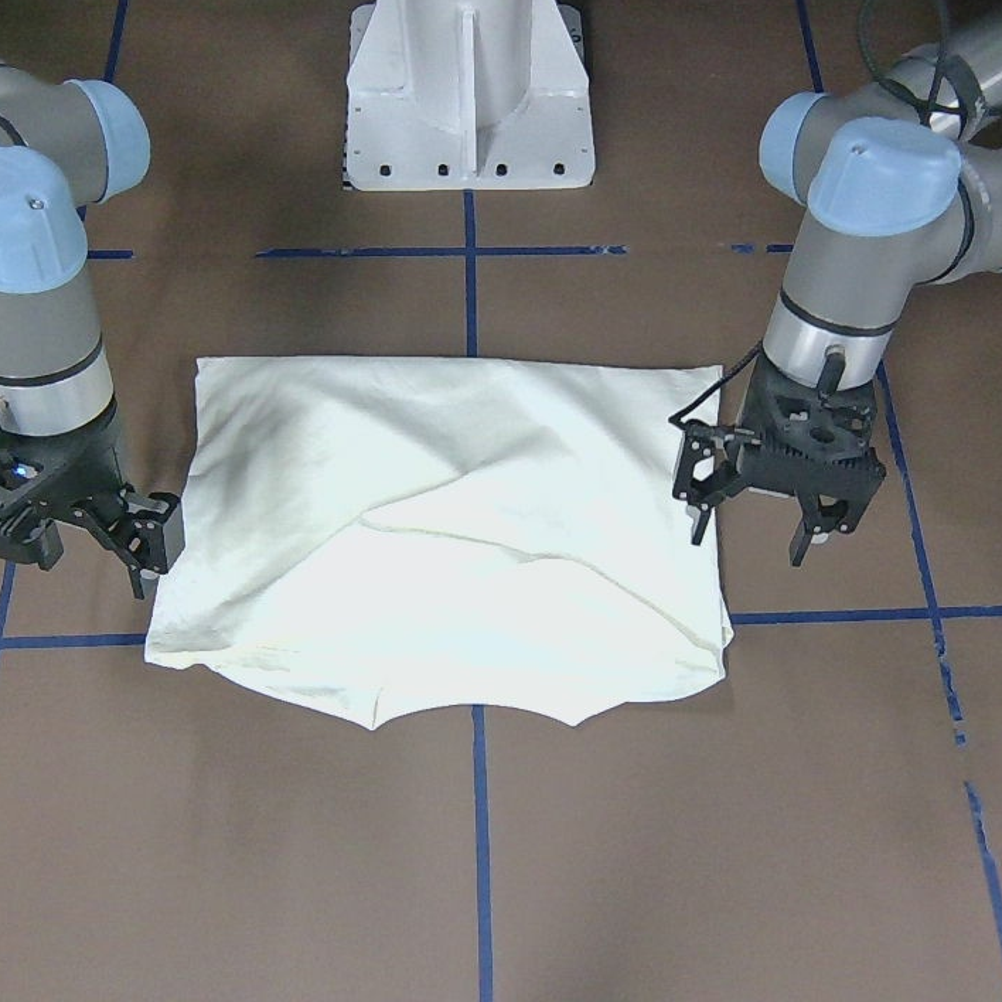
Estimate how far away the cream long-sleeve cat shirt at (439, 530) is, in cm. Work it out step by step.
Edge pixels: (439, 355), (439, 705)
Real size ≈ 32.3 cm
Size in the image = 705 - 355 = 350 px
Focal length ≈ 980 px
Distance = focal length · real size / size in the image = 980 · 32.3 / 350 = 90.4 cm
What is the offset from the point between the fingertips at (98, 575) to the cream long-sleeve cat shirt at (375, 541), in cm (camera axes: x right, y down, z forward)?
19.0, -2.1, 10.0
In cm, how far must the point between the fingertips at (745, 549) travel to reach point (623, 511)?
13.3
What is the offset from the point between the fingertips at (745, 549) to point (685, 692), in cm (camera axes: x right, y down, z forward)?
-4.0, 12.1, 4.8
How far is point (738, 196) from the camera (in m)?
1.051
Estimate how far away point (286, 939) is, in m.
0.727
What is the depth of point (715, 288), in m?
1.001
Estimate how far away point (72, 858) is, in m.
0.747
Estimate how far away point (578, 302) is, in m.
0.975
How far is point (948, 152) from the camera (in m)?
0.541
